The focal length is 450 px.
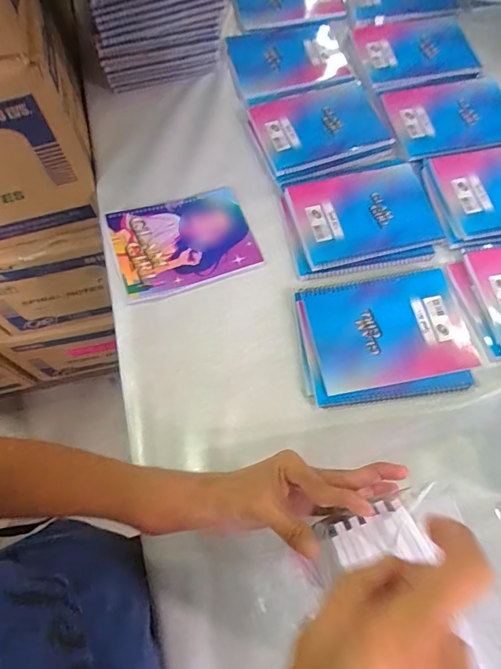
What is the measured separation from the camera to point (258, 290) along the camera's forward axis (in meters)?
0.634

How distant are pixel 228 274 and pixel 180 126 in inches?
11.97

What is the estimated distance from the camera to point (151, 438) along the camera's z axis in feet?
1.811

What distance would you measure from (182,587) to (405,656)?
0.380m

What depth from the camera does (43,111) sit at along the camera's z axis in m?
0.592

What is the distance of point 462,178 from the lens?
684mm

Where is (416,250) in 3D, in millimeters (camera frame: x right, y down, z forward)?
(239, -122, 652)

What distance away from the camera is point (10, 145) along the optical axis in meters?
0.607

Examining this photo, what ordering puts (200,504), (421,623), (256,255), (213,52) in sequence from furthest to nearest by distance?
(213,52), (256,255), (200,504), (421,623)

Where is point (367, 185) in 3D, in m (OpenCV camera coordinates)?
(0.181, -0.230, 0.696)

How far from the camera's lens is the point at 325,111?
2.448 feet

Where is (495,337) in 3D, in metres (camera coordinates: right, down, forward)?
(0.319, 0.004, 0.587)

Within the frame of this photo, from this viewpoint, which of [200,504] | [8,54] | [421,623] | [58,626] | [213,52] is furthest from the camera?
[213,52]

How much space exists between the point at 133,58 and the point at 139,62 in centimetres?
1.4

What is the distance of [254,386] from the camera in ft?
1.882

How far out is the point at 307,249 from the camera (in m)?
0.649

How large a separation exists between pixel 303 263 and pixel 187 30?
454 millimetres

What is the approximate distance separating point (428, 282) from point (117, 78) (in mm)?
635

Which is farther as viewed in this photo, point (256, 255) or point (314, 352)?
point (256, 255)

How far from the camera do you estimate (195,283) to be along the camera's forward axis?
640mm

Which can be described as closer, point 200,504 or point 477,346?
point 200,504

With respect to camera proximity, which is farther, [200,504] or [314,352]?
[314,352]

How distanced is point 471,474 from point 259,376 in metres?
0.274
